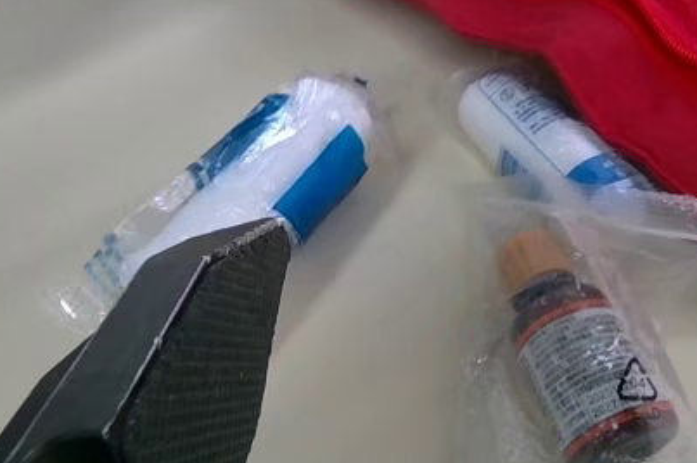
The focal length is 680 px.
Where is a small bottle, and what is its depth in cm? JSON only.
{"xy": [606, 398], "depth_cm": 15.6}
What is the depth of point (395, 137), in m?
0.23
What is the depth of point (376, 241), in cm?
20.6
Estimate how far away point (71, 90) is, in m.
0.24
